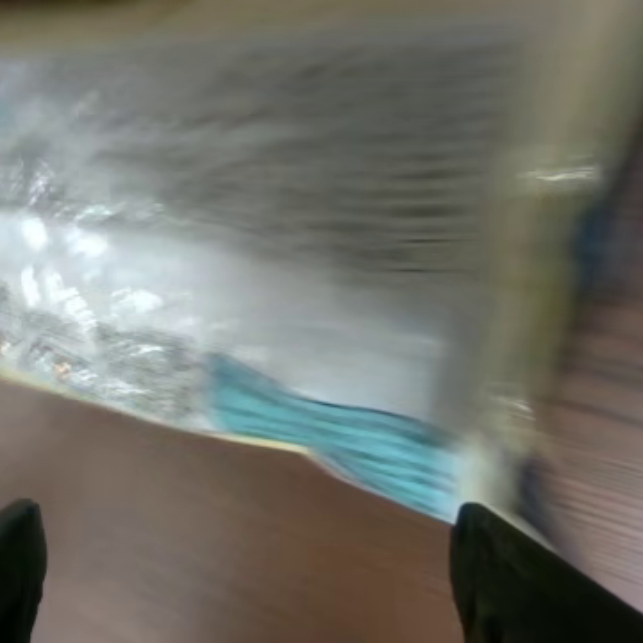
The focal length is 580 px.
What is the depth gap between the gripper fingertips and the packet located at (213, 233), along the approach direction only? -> Approx. 86 millimetres
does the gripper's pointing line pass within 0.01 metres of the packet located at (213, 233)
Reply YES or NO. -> NO
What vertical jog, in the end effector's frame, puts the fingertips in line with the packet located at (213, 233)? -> Up: 26 millimetres
